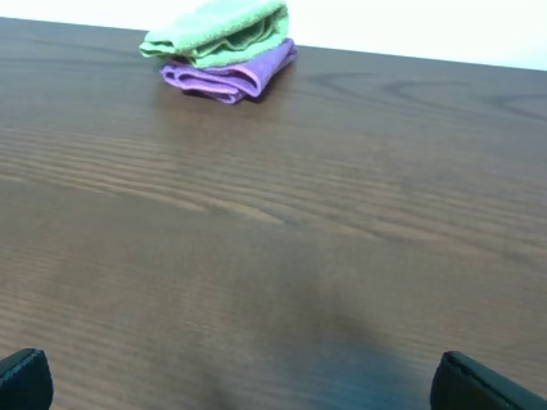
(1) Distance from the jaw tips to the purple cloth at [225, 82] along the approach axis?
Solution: Something like 15.2 in.
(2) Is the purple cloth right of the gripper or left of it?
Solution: That's left.
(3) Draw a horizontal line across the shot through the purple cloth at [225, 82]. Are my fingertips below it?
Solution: Yes.
